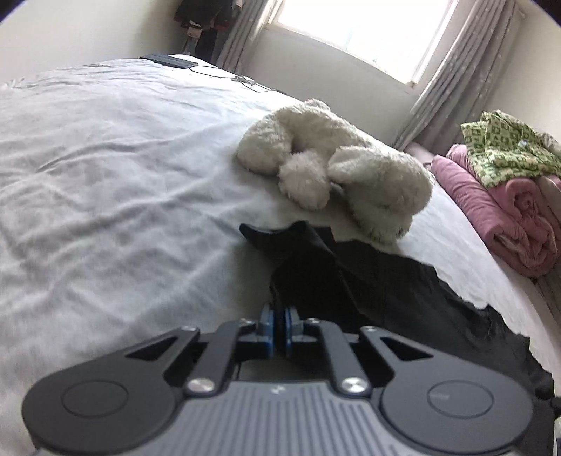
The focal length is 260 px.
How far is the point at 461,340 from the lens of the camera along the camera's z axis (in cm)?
23.5

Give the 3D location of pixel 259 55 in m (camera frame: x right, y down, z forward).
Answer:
(-0.160, -1.659, 1.827)

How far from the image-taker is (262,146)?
32.6 cm

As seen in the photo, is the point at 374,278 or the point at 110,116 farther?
the point at 110,116

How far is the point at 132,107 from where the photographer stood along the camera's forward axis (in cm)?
37.6

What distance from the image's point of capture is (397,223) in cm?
32.8

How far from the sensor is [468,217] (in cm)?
78.3

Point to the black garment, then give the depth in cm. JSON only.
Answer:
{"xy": [368, 276], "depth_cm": 25.3}

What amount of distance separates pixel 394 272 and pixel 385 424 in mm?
259

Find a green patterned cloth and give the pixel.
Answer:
[505,150]

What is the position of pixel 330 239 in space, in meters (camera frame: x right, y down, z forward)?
(0.052, -0.007, 0.254)

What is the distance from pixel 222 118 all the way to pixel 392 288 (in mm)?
437

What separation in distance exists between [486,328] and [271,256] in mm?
346

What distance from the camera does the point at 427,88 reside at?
1592 mm

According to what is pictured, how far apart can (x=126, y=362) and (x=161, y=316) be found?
0.082 meters

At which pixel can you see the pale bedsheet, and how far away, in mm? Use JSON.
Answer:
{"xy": [105, 175], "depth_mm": 212}

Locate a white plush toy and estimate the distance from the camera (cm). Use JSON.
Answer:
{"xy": [333, 168], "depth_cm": 30.1}

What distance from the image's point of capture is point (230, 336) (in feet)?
0.299

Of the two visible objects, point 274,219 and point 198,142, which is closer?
point 274,219

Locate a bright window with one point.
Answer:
(357, 25)

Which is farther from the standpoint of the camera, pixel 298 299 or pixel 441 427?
pixel 298 299

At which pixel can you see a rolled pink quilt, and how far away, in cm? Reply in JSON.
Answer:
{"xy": [501, 210], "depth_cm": 65.9}

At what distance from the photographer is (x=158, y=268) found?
0.551 ft
